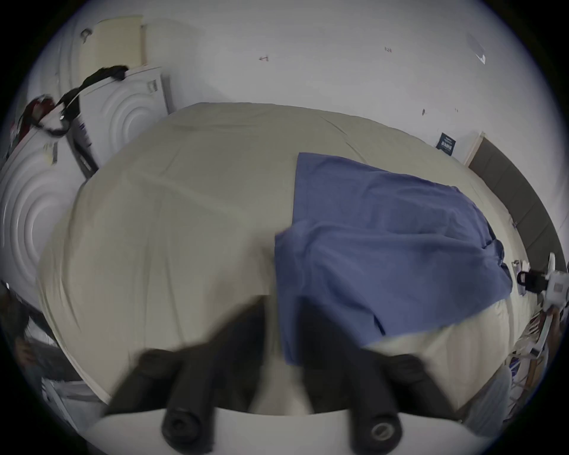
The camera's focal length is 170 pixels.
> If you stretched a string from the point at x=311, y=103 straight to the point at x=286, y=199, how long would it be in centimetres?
84 centimeters
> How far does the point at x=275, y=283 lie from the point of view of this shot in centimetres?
17 centimeters
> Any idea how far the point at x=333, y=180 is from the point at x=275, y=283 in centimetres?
20 centimeters
